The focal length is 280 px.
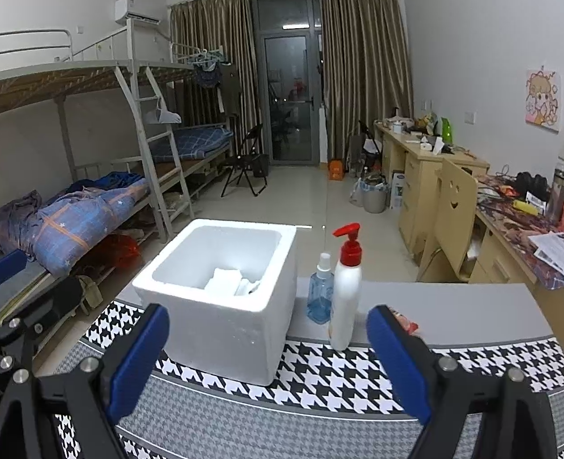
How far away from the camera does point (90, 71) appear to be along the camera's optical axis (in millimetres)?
1314

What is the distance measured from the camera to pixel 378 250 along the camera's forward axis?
1.965 meters

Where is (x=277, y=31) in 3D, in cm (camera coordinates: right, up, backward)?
(-2.0, 275.6, -309.8)

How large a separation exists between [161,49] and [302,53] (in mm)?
2023

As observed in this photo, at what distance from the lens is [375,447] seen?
0.784 feet

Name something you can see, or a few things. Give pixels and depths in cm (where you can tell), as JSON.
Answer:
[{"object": "small red-and-white packet", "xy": [406, 323]}, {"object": "blue spray bottle", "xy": [319, 292], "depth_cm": 41.6}, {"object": "houndstooth cloth", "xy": [312, 410], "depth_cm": 29.8}, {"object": "white pump bottle", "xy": [347, 290], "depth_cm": 33.1}, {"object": "white foam box", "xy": [222, 294]}]

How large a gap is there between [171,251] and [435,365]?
1.149 ft

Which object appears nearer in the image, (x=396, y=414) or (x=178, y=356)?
(x=396, y=414)

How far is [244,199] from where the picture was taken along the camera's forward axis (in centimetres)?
290.8

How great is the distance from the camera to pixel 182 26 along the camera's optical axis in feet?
9.918

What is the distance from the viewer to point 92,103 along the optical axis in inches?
82.12

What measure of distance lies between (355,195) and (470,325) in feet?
7.713

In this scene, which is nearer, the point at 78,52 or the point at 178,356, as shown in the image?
the point at 178,356

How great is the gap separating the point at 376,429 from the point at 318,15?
4.112 metres

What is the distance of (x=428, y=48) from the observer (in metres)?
2.182

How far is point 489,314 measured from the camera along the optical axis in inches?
15.72

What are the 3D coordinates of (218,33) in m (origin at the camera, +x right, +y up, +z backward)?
(-0.843, 2.729, -3.020)

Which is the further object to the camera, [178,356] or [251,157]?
[251,157]
